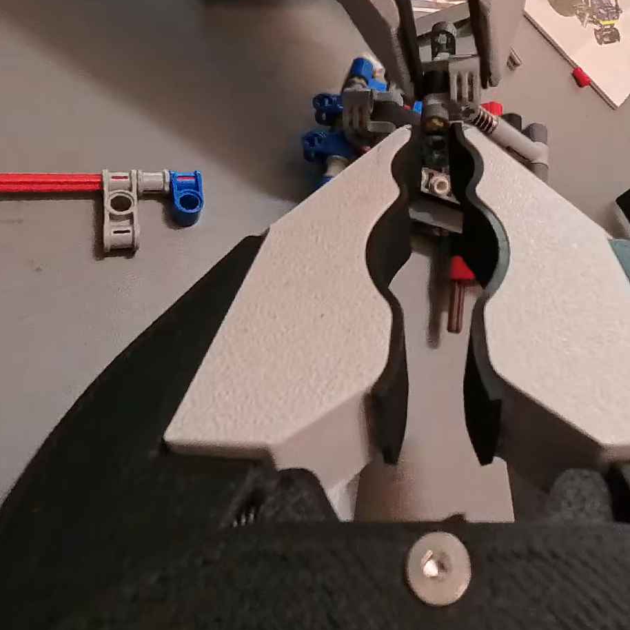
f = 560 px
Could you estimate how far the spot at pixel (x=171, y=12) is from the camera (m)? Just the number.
0.185
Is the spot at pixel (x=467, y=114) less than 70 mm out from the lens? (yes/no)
No.
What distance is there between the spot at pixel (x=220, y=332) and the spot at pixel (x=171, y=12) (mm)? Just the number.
150
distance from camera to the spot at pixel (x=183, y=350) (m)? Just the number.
0.083
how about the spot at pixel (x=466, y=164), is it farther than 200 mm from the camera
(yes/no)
No.
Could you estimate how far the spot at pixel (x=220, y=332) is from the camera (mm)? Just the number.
84
